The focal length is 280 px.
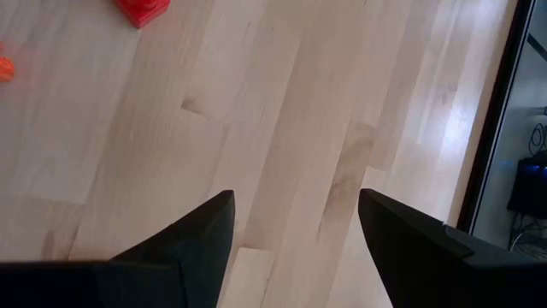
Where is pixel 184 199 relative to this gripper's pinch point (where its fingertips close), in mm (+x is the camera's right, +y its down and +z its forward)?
(-88, 23, 143)

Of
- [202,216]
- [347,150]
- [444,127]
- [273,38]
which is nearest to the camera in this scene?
[202,216]

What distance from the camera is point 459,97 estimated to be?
1.404 feet

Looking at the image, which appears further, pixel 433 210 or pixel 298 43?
pixel 433 210

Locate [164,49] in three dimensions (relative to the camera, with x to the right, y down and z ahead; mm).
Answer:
(-89, -88, 233)

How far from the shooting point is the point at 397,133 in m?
0.372

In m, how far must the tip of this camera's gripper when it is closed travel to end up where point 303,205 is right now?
0.209

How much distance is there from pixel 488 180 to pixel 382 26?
0.331 metres

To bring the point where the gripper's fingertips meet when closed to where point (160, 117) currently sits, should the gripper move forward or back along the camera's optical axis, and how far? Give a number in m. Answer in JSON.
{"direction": "forward", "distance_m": 0.128}

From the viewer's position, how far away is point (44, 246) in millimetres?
209

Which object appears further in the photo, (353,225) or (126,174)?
(353,225)

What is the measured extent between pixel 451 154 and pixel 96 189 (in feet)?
1.560

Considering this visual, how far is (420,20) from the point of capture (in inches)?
14.67

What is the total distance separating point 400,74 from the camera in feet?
1.195

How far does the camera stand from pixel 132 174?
23.1 cm

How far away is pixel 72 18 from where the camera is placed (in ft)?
0.667

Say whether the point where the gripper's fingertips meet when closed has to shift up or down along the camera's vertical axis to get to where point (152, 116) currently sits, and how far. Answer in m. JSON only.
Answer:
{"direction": "up", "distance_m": 0.050}

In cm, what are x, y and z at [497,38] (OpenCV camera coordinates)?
(38.1, -19.3, 46.1)

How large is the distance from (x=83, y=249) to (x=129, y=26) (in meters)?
0.181

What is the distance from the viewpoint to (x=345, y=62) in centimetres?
32.1

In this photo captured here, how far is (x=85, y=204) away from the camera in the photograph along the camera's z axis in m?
0.218

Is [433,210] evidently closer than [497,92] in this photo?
Yes

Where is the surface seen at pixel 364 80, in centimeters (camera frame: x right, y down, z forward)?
(11.5, -8.8, 33.7)

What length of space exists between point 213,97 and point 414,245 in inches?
8.56

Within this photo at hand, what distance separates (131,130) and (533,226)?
11.123 feet

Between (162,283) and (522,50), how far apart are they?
648mm

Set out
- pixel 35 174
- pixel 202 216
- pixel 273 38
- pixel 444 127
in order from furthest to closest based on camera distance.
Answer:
pixel 444 127
pixel 273 38
pixel 35 174
pixel 202 216
